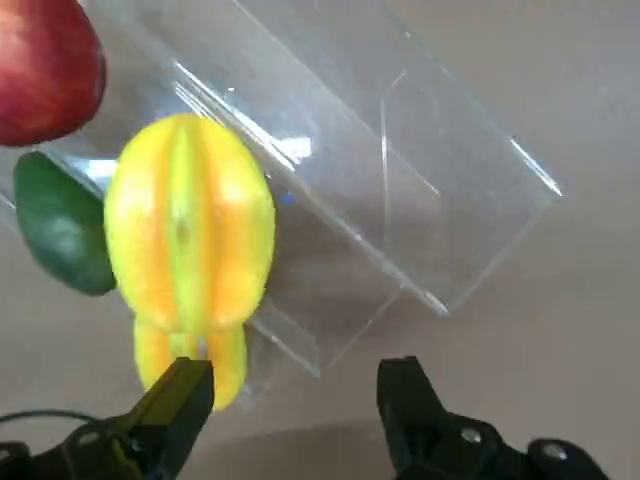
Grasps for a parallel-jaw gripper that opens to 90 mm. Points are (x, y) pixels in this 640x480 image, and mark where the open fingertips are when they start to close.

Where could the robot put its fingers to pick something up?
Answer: [[100, 225], [294, 225]]

